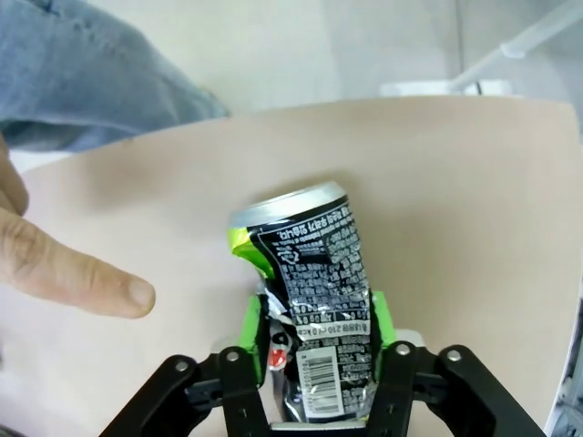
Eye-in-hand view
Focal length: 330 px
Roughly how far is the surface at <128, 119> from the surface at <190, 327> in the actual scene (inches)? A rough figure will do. Approximately 16 inches.
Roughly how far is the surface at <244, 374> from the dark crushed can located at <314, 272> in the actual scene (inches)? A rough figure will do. Approximately 2 inches.
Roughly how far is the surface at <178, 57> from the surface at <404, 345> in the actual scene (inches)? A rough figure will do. Approximately 46 inches.
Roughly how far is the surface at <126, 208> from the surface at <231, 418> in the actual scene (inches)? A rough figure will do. Approximately 5 inches.
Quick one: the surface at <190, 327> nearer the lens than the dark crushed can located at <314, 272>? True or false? False.
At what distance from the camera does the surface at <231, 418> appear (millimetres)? Approximately 77 millimetres.
